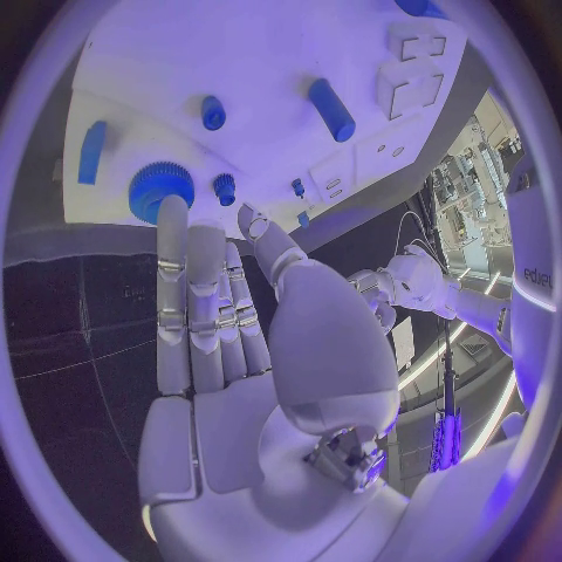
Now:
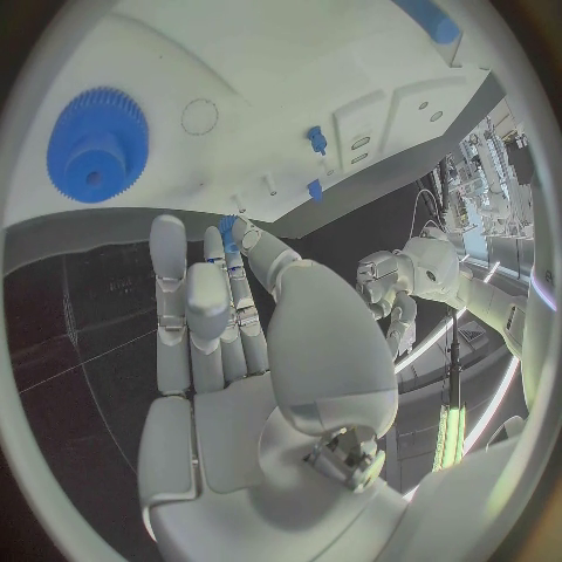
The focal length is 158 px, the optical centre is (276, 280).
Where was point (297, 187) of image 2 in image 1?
[289, 218]
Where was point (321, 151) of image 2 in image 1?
[300, 196]
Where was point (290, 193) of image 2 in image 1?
[284, 222]
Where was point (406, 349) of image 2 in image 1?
[405, 364]
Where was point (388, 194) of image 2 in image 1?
[377, 217]
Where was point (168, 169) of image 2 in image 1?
[200, 207]
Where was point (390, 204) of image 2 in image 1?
[379, 225]
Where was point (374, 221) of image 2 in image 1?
[365, 242]
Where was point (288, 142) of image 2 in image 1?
[278, 190]
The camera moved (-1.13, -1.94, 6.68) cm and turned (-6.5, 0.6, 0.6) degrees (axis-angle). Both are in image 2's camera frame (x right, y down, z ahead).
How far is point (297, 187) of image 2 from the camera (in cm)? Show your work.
In image 1: (289, 218)
Lens distortion: too large to triangulate
Estimated depth ≈ 22.7 cm
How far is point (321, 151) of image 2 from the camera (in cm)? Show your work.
In image 1: (300, 196)
Lens distortion: too large to triangulate
Estimated depth ≈ 12.3 cm
